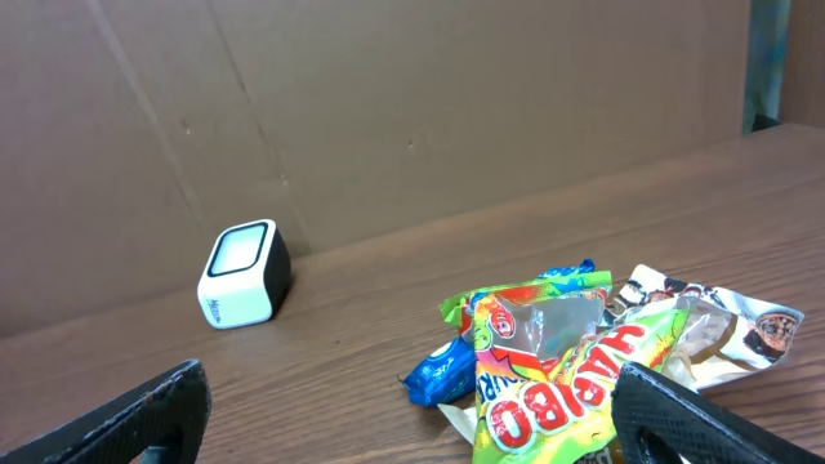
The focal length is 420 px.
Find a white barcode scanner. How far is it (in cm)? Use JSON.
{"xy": [242, 272], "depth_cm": 50.2}
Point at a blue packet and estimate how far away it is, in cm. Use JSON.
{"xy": [442, 371], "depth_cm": 30.4}
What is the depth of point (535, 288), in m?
0.322
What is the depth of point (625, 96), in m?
0.580
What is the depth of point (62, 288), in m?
0.675
